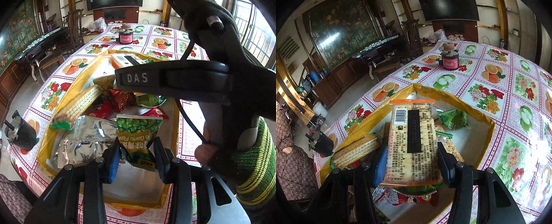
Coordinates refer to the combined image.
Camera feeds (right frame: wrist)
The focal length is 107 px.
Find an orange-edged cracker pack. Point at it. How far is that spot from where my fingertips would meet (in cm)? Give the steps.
Where the fingertips would meet: at (413, 145), depth ≈ 12.9 cm
Orange-edged cracker pack: at (412, 143), depth ≈ 10.8 cm
Forward = object depth - fingertip depth = 10.8 - 12.9 = -2.1 cm
Right of the fingertips ≈ -0.1 cm
Down from the fingertips ≈ -0.9 cm
Straight-line distance = √(forward² + right² + down²) = √((-2.1)² + (-0.1)² + (-0.9)²) = 2.3 cm
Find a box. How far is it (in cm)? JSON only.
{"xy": [488, 120], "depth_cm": 13.5}
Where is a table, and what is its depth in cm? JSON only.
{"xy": [491, 72], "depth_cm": 24.1}
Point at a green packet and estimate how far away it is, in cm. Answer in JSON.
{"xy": [453, 120], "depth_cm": 16.9}
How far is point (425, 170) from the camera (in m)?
0.09
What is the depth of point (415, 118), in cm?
12.7
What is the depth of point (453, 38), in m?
1.62
